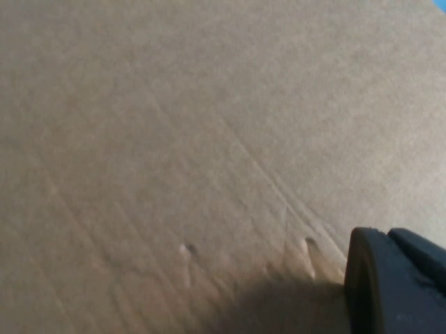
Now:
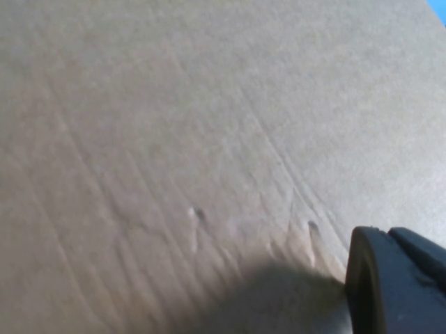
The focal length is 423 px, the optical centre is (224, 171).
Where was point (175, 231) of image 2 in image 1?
[167, 269]
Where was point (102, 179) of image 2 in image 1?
[93, 232]
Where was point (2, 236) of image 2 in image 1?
[6, 299]
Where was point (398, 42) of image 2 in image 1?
[390, 37]
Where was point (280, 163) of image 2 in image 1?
[270, 185]
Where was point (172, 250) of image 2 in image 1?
[166, 288]
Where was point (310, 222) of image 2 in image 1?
[307, 238]
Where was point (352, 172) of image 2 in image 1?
[349, 181]
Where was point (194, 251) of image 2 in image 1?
[187, 286]
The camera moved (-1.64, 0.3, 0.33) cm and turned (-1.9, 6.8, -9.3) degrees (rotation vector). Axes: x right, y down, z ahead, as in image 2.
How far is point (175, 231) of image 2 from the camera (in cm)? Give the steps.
Same point in image 1: (167, 269)
Lens distortion: small
Corrected for the turn = (167, 269) rotated by (1.9, -6.8, 9.3) degrees = (101, 242)
Shift in x = 101 - 175 = -74 px
Pixels from centre = 101 - 224 = -123 px
Depth = (focal length × move right - pixels from centre × move ahead) / shift = (423 × (-1.64) - (-123) × 0.33) / (-74) = (-693.72 - (-40.59)) / (-74) = -653.13 / (-74) = 8.8 cm
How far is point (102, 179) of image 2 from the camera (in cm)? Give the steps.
Same point in image 1: (93, 232)
Lens distortion: small
Corrected for the turn = (93, 232) rotated by (1.9, -6.8, 9.3) degrees = (29, 193)
Shift in x = 29 - 102 = -73 px
Pixels from centre = 29 - 224 = -195 px
Depth = (focal length × move right - pixels from centre × move ahead) / shift = (423 × (-1.64) - (-195) × 0.33) / (-73) = (-693.72 - (-64.35)) / (-73) = -629.37 / (-73) = 8.6 cm
